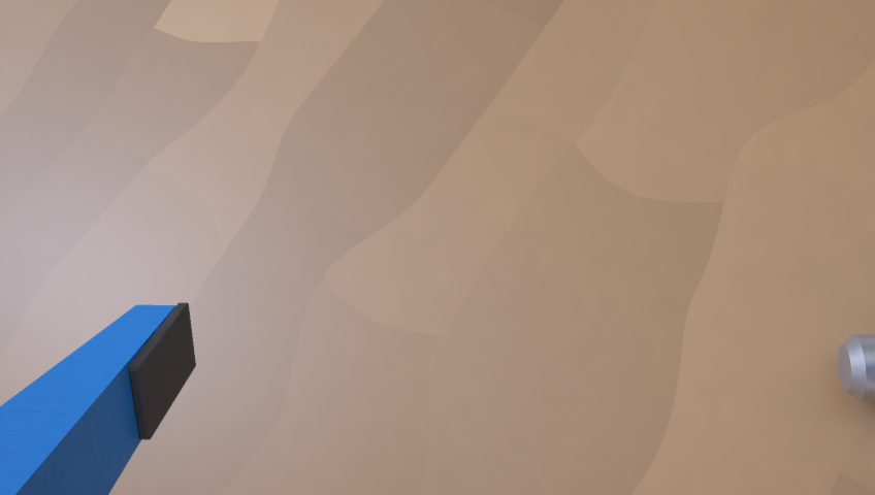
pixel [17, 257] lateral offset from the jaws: Left by 14.1 centimetres
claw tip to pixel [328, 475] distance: 8.5 centimetres
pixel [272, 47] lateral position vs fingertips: Left by 7.0 centimetres
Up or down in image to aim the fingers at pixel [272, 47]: Up
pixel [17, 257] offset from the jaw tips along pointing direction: 10.5 centimetres
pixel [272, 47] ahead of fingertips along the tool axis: 14.0 centimetres
